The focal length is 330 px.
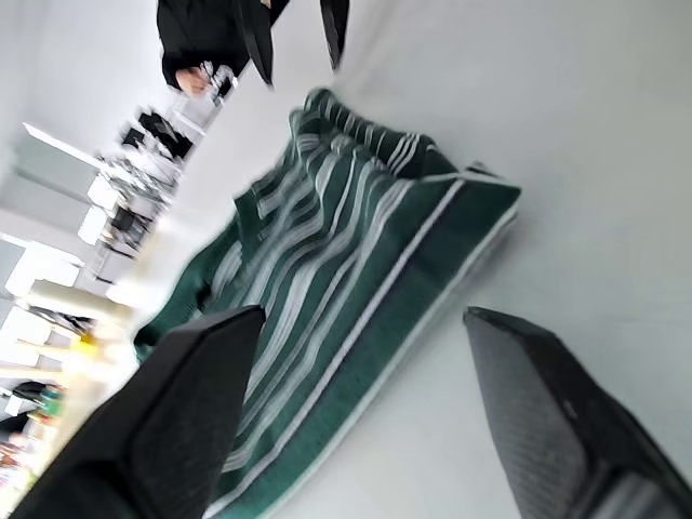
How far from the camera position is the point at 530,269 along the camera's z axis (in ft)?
0.358

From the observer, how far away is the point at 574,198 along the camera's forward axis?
0.112 meters

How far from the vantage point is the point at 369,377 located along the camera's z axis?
12.2cm

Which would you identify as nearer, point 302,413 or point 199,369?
point 199,369

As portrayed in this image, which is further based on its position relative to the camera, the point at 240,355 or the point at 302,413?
the point at 302,413

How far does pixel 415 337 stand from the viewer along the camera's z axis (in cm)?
11.8

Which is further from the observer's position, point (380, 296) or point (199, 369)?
point (380, 296)

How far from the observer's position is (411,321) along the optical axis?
0.114 metres

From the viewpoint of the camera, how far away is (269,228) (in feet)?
0.821

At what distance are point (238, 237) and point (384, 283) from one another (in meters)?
0.202

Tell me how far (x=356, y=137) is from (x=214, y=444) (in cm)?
19.4

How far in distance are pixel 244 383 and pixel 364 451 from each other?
0.211ft

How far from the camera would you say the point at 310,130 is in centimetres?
25.0

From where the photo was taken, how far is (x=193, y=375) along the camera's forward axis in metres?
0.063

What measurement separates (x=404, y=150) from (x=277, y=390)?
5.22 inches

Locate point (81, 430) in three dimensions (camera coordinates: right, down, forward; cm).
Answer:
(-4.3, 2.3, 5.1)

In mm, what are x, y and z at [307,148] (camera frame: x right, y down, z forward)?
(-34, -99, 241)

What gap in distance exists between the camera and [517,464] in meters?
0.071

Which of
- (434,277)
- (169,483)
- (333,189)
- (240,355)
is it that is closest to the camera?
(169,483)

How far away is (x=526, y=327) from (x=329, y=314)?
3.29 inches

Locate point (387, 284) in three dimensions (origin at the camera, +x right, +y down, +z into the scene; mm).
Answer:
(12, 1, 116)

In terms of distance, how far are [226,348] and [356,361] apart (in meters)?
0.059

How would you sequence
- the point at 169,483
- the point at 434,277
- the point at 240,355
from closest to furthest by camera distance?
1. the point at 169,483
2. the point at 240,355
3. the point at 434,277
